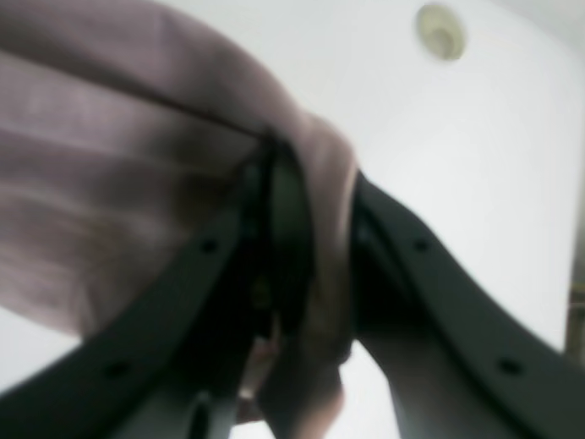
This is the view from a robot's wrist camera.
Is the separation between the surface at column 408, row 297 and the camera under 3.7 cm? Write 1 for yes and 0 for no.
0
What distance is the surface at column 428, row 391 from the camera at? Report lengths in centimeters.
7.1 cm.
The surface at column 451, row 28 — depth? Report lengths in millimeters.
500 mm.
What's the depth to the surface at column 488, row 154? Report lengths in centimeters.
48.4 cm.
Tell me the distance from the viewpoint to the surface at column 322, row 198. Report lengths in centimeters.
9.9 cm.
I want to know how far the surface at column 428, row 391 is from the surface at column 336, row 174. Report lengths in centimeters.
4.8 cm.
